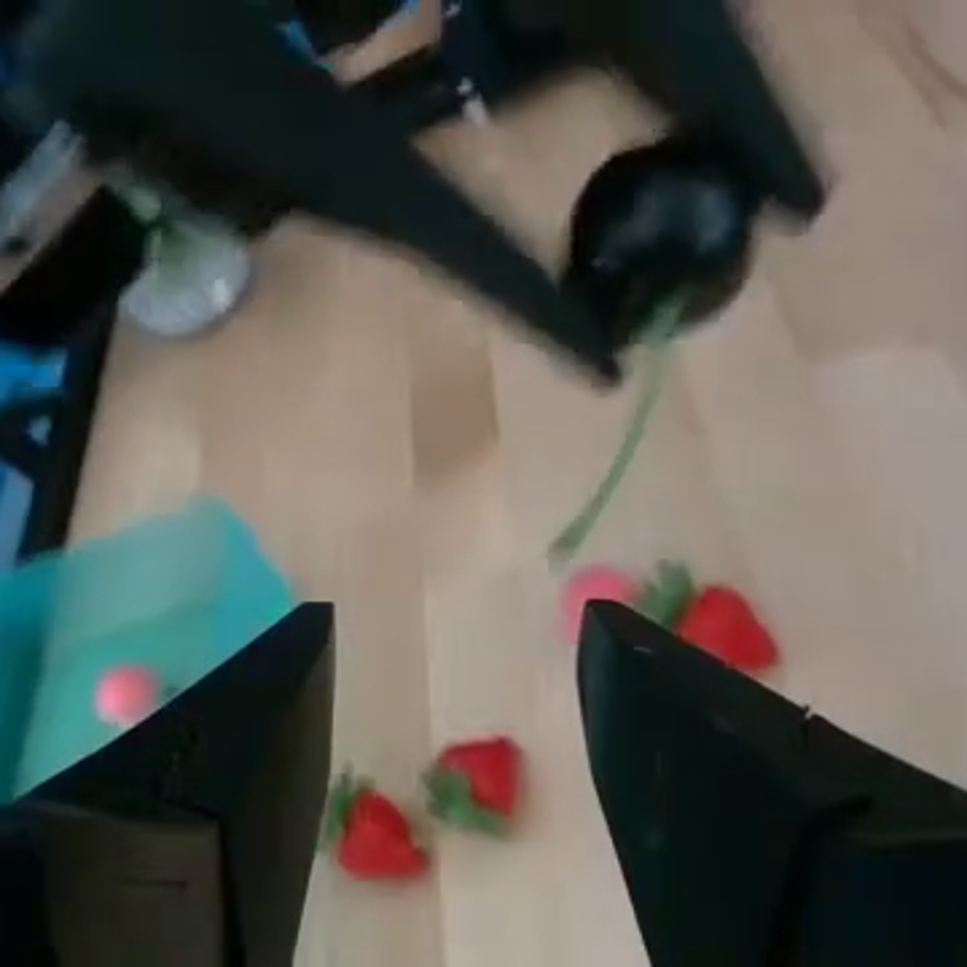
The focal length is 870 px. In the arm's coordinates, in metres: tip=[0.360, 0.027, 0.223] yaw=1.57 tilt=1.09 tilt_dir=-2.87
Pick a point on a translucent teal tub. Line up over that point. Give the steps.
Translucent teal tub: at (157, 594)
Spot straight below the gripper: (752, 962)
Gap right in the picture ≈ -0.253 m
Gap up in the picture ≈ 0.193 m
Picture right, in the arm's axes = (cos(yaw), sin(yaw)) = (cos(1.57), sin(1.57)) = (0.001, 1.000)
Picture up, in the arm's axes = (-sin(yaw), cos(yaw)) = (-1.000, 0.001)
Move = gap right × picture right + gap up × picture up = -0.253 × (0.001, 1.000) + 0.193 × (-1.000, 0.001) = (-0.193, -0.253) m
Goal = tip + move = (0.360, 0.027) + (-0.193, -0.253) = (0.167, -0.226) m
Length of the move = √((-0.193)² + (-0.253)²) = 0.318 m
Lined up before moving (within 0.02 m)? 0.318 ≥ 0.02, so no
